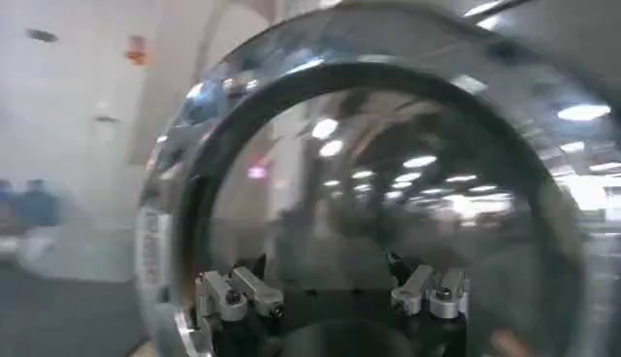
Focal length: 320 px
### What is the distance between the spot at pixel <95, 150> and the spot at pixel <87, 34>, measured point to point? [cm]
88.7 centimetres

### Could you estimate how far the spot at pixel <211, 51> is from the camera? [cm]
148.5 centimetres

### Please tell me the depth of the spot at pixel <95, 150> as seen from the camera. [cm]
249.2 centimetres

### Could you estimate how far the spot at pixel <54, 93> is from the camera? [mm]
2335 millimetres

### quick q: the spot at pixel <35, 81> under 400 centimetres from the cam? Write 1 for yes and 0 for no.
1

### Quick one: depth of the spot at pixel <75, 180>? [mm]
2427 millimetres

